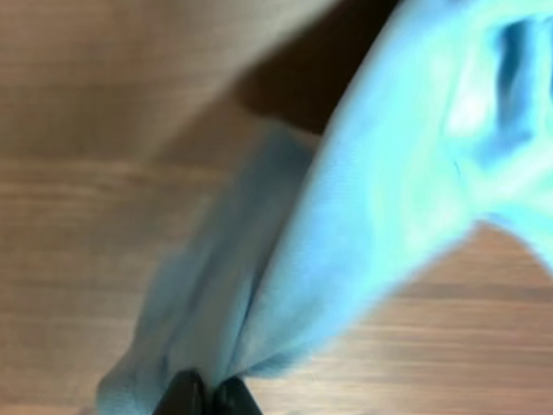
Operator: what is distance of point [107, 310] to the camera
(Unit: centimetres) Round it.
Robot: It's about 29cm away.
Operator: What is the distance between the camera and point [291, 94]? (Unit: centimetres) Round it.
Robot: Depth: 26cm.
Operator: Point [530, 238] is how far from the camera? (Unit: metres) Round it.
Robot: About 0.30m from the camera.
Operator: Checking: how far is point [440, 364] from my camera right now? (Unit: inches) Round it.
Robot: It's 13in away.
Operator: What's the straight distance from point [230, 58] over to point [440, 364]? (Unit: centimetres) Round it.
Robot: I'd say 22cm.
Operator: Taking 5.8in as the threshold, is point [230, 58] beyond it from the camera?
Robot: Yep.
